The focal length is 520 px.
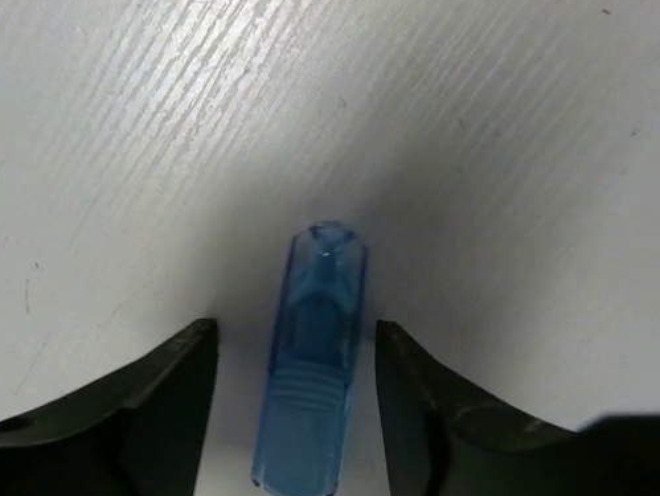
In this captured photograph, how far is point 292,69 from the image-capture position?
129 millimetres

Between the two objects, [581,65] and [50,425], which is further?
[581,65]

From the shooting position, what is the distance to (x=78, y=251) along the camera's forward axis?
14.1 cm

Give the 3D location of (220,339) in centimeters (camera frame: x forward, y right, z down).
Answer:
(14.9, -3.2, 2.7)

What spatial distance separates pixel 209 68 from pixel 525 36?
0.077 m

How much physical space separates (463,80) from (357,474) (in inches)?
4.79

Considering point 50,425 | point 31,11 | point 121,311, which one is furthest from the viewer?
point 121,311

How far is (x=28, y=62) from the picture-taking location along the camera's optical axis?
0.127 metres

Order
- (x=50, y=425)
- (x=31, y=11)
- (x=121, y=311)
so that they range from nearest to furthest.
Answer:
(x=50, y=425) → (x=31, y=11) → (x=121, y=311)

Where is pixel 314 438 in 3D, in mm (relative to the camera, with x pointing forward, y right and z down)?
(139, -4, 52)

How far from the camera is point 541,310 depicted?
14.9 cm

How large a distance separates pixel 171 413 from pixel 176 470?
0.044ft

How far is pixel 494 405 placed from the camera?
0.085 meters

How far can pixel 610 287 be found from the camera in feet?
0.484

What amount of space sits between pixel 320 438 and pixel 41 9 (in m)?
0.129

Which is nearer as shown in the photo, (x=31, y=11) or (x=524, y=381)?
(x=31, y=11)

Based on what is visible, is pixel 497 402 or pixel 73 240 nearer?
pixel 497 402

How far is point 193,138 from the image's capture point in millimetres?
133

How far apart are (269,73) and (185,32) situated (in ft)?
0.072

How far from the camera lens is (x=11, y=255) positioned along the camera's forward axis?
141 mm

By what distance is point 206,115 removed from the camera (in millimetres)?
131

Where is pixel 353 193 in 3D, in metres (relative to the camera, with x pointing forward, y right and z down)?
(0.138, 0.006, -0.014)

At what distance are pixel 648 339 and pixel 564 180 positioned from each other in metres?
0.056
